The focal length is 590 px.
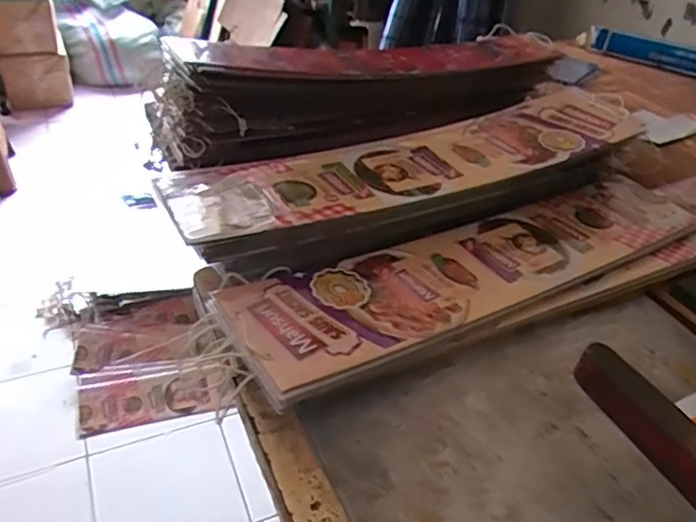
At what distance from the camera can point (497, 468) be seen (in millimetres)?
433

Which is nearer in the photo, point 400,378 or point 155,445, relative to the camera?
point 400,378

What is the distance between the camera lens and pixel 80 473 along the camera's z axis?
1439 millimetres

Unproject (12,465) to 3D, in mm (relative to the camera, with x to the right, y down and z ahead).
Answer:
(-798, 488, 1461)

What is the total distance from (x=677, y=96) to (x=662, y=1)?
3.404ft

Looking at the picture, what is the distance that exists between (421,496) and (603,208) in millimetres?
459

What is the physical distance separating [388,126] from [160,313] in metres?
1.111

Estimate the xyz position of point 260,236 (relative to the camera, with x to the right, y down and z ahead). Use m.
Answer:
(-0.076, -0.021, 0.524)

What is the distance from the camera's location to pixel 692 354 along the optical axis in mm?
557

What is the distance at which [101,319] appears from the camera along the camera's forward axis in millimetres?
1715

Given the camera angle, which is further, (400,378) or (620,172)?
(620,172)

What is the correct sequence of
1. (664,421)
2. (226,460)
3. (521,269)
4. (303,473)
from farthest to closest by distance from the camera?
(226,460), (521,269), (303,473), (664,421)

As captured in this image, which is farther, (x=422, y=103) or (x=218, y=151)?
(x=422, y=103)

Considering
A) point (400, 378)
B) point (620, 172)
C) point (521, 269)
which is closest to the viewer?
point (400, 378)

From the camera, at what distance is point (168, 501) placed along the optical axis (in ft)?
4.559

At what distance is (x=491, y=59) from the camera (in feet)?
2.783

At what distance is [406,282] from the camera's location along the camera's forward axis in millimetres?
554

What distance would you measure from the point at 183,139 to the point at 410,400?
0.420 metres

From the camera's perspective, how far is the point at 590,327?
560 millimetres

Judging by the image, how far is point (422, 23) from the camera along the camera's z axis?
88.75 inches

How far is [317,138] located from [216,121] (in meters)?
0.136

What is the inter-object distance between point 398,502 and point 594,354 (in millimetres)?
178

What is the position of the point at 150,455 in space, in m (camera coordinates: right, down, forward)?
(-0.485, 0.480, 1.486)
